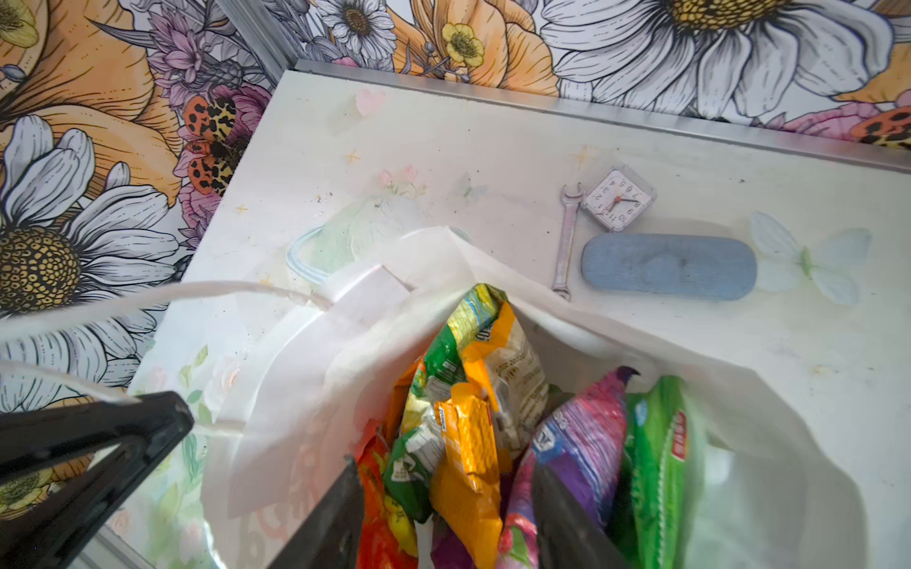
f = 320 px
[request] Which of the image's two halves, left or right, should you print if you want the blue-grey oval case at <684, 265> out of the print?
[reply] left
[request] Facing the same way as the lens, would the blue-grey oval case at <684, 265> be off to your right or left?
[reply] right
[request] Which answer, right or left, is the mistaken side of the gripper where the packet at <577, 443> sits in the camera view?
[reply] left
